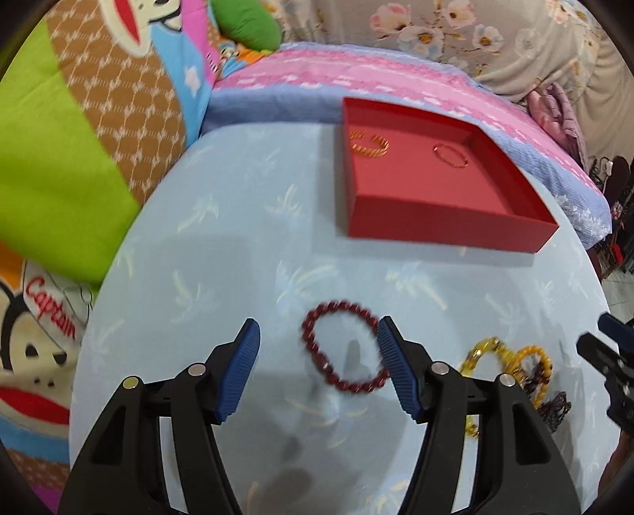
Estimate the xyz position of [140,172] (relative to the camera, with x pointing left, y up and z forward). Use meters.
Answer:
(0.206, 0.098, 0.215)

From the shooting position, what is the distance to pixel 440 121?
315 mm

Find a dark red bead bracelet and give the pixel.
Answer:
(343, 353)

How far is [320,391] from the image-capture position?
134mm

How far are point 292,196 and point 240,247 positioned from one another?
7.6 centimetres

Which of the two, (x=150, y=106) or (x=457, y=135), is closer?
(x=150, y=106)

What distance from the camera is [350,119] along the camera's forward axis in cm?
33.1

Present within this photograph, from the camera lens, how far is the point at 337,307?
16.8cm

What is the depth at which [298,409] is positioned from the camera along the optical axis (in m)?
0.13

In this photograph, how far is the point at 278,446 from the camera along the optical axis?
0.11m

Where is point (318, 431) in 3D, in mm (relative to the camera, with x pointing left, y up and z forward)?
(-1, -104, 119)

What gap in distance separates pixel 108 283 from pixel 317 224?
8.16 inches

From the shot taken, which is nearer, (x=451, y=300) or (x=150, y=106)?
(x=451, y=300)

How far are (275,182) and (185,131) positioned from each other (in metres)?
0.19

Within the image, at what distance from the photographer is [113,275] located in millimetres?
169

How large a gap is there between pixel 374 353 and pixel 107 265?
0.874 ft

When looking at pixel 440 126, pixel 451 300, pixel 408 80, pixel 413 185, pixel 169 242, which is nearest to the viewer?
pixel 451 300

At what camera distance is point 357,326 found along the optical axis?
0.524 ft
